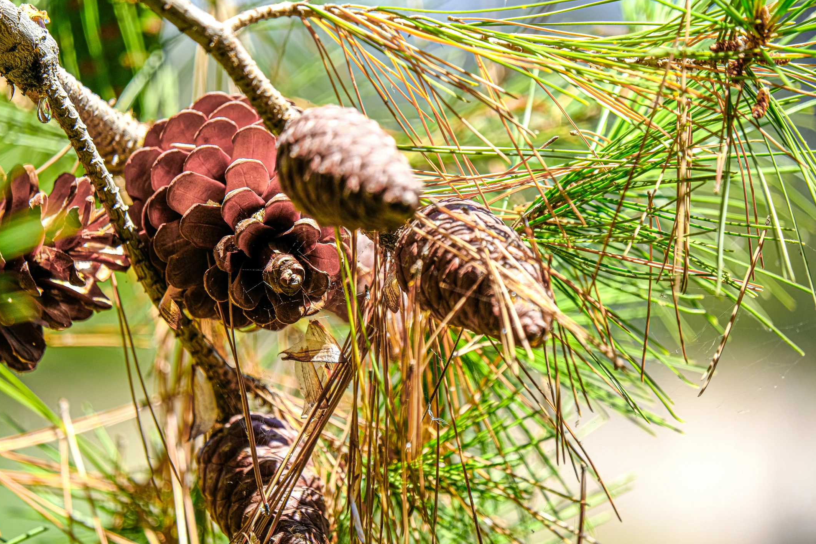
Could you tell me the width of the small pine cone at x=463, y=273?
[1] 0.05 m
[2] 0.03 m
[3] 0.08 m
2
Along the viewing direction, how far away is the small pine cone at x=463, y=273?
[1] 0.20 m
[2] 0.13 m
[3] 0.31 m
1
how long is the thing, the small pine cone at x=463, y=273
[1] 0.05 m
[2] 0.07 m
1
